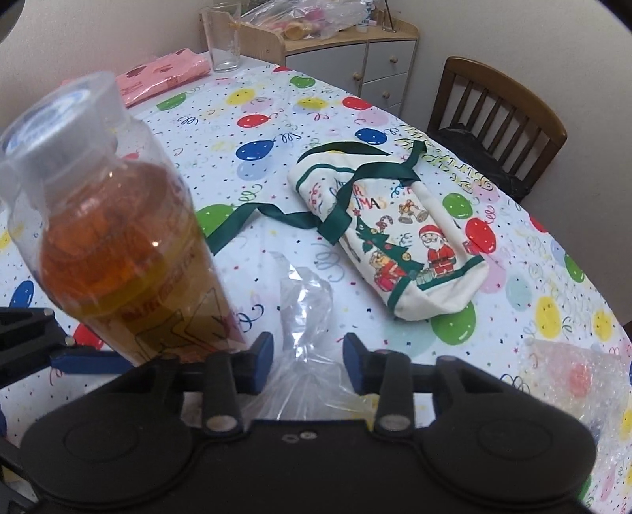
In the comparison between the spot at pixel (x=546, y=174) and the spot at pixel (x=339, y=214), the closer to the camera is the spot at pixel (x=339, y=214).
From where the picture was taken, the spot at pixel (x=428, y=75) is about 31.1 inches away.
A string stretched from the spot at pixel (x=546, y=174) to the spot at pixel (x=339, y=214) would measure 36.6 inches.
